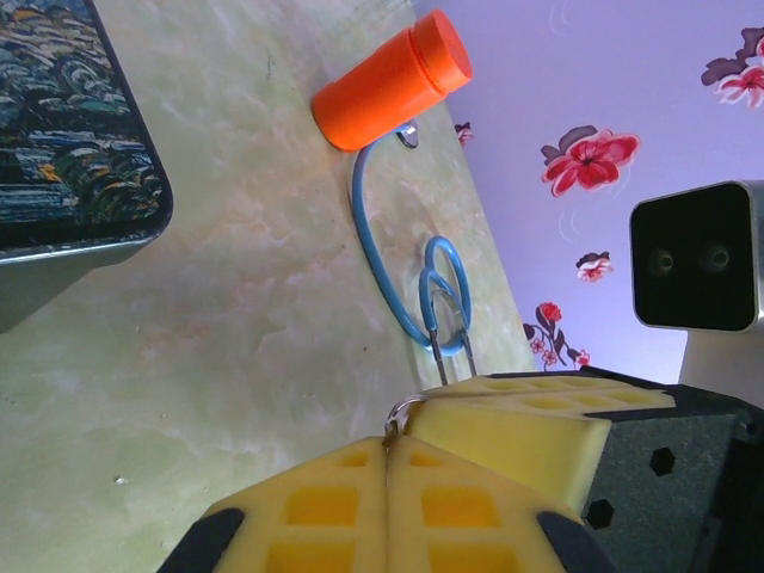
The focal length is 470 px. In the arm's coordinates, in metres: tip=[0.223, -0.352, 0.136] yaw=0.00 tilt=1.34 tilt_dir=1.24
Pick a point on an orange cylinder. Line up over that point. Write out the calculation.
Orange cylinder: at (388, 81)
Spot straight below the gripper: (90, 504)
Offset right in the picture: about 0.056 m
Offset up in the picture: about 0.267 m
Picture right, in the arm's axes = (cos(yaw), sin(yaw)) = (cos(0.00), sin(0.00)) = (1.000, 0.000)
Picture up, in the arm's axes = (-sin(yaw), cos(yaw)) = (0.000, 1.000)
Move = offset right * picture right + offset up * picture up = 0.056 * (1.000, 0.000) + 0.267 * (0.000, 1.000) = (0.056, 0.267) m
New position = tip + move = (0.223, -0.352) + (0.056, 0.267) = (0.279, -0.085) m
Distance to move = sqrt(0.056^2 + 0.267^2) = 0.273 m
Lined up already (within 0.02 m)? 0.273 >= 0.02, so no
